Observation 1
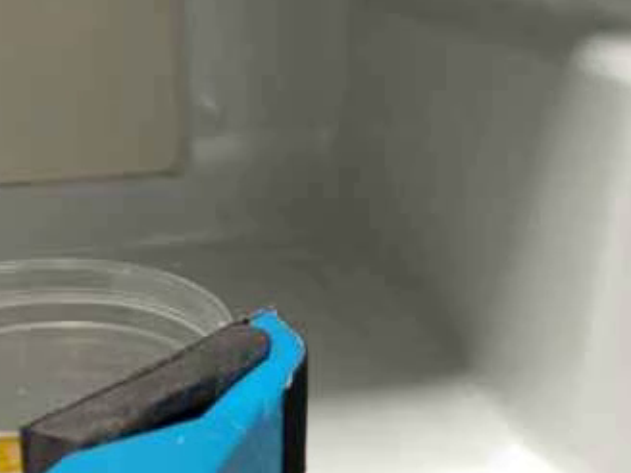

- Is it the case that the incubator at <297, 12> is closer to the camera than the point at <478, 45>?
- No
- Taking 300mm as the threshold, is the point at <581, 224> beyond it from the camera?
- No
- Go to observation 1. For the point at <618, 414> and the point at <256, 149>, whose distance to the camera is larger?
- The point at <256, 149> is further away.
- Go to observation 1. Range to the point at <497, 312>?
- It's about 320mm away.
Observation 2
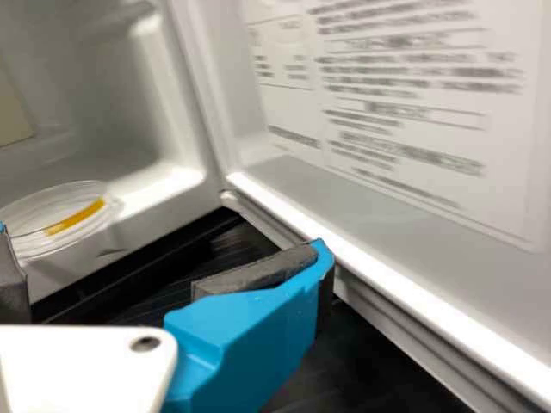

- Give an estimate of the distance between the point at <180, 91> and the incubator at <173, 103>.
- 22mm or so.
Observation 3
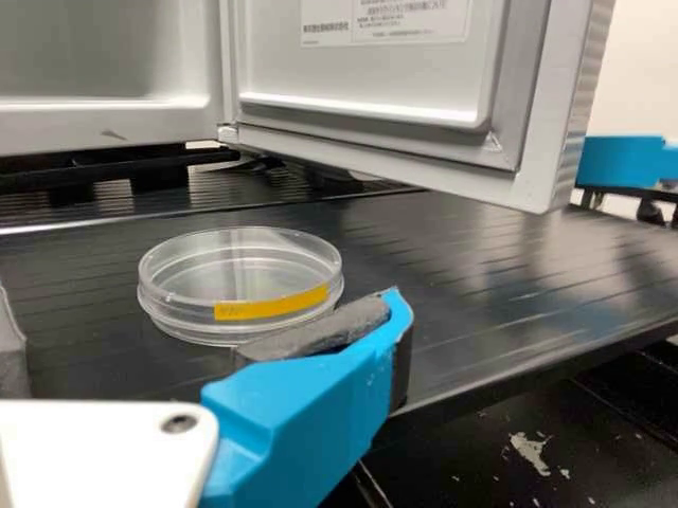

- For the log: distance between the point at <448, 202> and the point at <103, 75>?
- They're about 466mm apart.
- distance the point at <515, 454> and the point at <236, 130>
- It's about 407mm.
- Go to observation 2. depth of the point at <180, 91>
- It's 336mm away.
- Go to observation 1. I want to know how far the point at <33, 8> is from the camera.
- It's 401mm away.
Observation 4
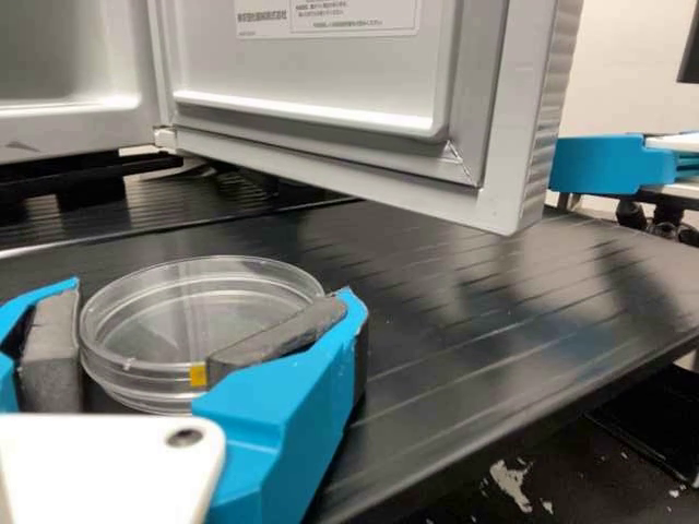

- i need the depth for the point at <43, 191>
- Roughly 401mm from the viewpoint.
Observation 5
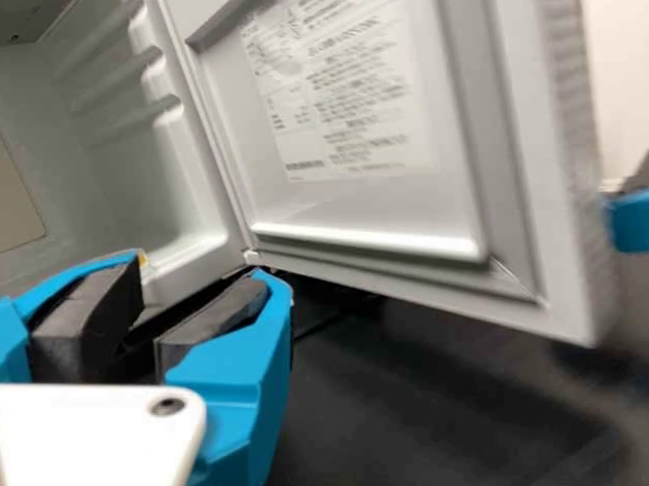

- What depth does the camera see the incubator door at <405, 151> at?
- 263mm from the camera.
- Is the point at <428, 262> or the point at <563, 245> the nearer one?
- The nearer one is the point at <563, 245>.
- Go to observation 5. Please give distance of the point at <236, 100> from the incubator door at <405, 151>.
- Best guess: 183mm.
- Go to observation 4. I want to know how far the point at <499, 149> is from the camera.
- It's about 229mm away.
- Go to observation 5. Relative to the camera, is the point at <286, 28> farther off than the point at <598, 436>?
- Yes
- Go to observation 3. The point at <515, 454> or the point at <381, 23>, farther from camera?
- Probably the point at <515, 454>.
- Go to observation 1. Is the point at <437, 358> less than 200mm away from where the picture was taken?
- No
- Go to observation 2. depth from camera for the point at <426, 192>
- About 147mm.
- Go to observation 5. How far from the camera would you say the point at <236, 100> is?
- Its depth is about 385mm.
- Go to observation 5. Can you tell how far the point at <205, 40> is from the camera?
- About 389mm.
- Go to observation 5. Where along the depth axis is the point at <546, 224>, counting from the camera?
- About 215mm from the camera.
